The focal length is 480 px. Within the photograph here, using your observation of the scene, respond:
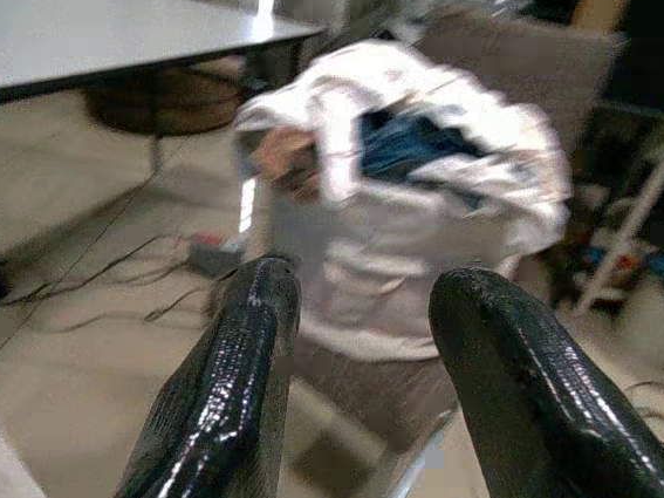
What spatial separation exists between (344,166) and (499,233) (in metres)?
0.19

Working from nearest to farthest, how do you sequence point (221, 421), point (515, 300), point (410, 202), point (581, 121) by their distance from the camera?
point (221, 421), point (515, 300), point (410, 202), point (581, 121)

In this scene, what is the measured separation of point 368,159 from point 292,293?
0.47 metres

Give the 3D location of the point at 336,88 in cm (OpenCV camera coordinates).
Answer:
(0.6, -19.8, 57.5)

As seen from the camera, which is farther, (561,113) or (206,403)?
(561,113)

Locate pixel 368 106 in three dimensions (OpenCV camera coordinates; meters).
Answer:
(0.045, -0.177, 0.576)

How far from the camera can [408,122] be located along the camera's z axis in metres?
0.56

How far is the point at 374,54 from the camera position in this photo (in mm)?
685

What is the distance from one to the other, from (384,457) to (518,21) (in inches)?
31.45

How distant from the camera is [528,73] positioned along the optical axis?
859 millimetres

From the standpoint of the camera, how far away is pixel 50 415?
3.020ft

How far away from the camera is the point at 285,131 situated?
1.867ft

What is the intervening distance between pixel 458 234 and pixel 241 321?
0.52 metres

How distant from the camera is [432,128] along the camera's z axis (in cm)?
55.5

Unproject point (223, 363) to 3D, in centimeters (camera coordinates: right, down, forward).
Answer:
(-1.5, 1.5, 6.4)

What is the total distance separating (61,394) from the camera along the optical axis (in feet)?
3.16

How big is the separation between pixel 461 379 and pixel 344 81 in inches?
21.30

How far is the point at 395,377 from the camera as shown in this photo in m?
0.66

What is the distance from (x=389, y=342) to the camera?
68.1cm

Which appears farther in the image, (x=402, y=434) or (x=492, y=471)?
(x=402, y=434)

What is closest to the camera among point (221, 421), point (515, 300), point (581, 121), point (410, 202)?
point (221, 421)

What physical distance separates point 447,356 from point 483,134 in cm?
50.5

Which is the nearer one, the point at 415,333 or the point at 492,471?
the point at 492,471
